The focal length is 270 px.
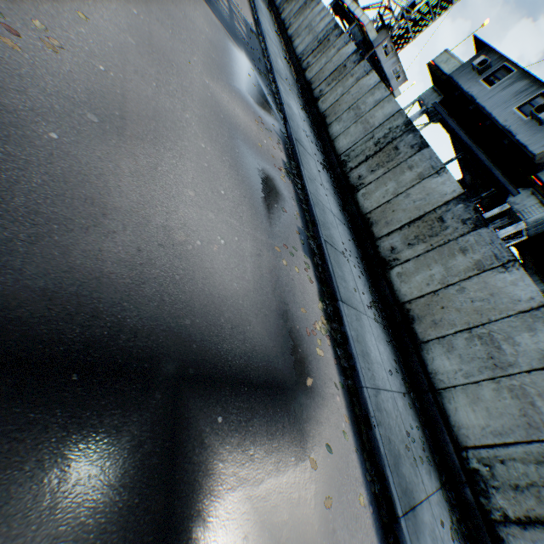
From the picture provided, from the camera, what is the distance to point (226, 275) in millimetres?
3850

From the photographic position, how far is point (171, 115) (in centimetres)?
463

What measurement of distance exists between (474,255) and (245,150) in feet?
21.6

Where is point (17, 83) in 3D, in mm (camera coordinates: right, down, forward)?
(-2552, -1887, 2727)

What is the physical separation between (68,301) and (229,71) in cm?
865

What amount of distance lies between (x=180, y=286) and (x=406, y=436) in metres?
5.56

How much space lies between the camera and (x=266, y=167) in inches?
272

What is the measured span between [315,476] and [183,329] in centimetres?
252

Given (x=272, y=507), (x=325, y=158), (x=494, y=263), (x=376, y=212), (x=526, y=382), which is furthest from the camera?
(x=325, y=158)

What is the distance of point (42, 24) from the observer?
333 cm

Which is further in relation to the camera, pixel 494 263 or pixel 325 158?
pixel 325 158

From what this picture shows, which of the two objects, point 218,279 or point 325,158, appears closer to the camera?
point 218,279

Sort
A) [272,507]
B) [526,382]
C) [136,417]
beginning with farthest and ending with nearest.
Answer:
[526,382], [272,507], [136,417]

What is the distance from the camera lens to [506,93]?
1175 cm

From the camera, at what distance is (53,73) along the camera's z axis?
123 inches

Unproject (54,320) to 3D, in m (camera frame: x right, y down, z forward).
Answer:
(-1.66, 0.37, 2.08)

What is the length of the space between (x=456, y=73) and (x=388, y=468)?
17.8m

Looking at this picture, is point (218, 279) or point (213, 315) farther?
point (218, 279)

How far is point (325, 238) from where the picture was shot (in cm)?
738

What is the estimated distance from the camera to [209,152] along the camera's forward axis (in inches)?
199

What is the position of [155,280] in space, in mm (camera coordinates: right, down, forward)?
(-1256, 87, 2924)

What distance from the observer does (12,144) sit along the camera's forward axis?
2426 millimetres

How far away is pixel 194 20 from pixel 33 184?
8.34 meters
